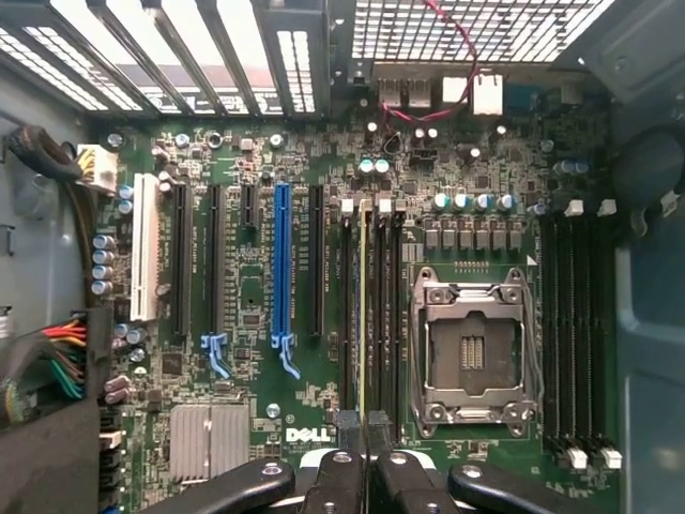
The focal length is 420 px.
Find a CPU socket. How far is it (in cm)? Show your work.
Location: (469, 331)
Edge pixels: (473, 284), (473, 423)
Size in pixels = 423 - 284 = 139 px
Real size ≈ 8.3 cm
Depth = focal length × real size / size in pixels = 420 × 8.3 / 139 = 25.1 cm
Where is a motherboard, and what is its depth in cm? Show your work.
Location: (298, 273)
Edge pixels: (115, 308), (611, 300)
Size in pixels = √((611 - 115)² + (308 - 300)²) = 496 px
Real size ≈ 30.5 cm
Depth = focal length × real size / size in pixels = 420 × 30.5 / 496 = 25.8 cm
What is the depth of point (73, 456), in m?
0.21
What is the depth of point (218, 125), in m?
0.26
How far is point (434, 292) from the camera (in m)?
0.26
